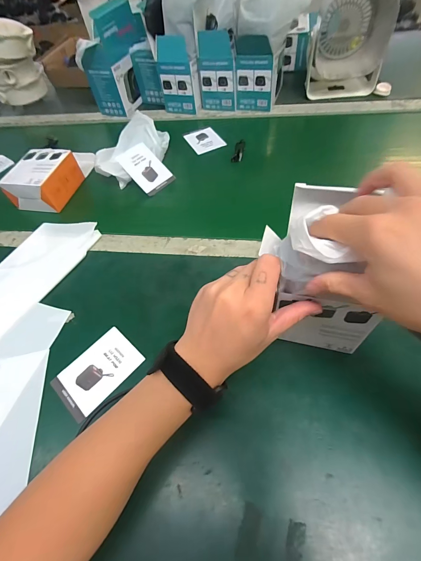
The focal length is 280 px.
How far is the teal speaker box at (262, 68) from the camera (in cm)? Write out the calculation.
Edges: (258, 35), (258, 111)
Actual size ≈ 17.5 cm
Apparent size = 111 - 35 = 76 px
Depth = focal length × actual size / apparent size = 280 × 17.5 / 76 = 64.5 cm
